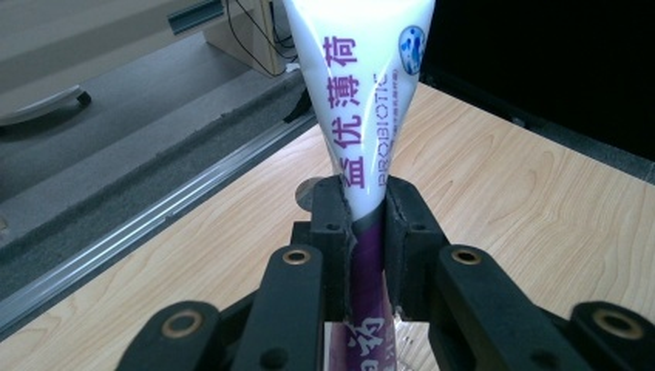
(1) How do the spot at (159, 113) and the tube seen at (363, 155) compare, which is closer to the camera?
Solution: The tube seen at (363, 155).
(2) Looking from the camera, how much further away is the spot at (91, 81) than the spot at (403, 238)?
Solution: 1.552m.
(3) Distance from camera: which is greater, the spot at (627, 238) or the spot at (98, 19)?
Solution: The spot at (98, 19).
(4) Estimate depth: the spot at (563, 170).
Solution: 0.370m.
(5) From this vantage point, how far off is the spot at (79, 228)?
Solution: 1.086m.
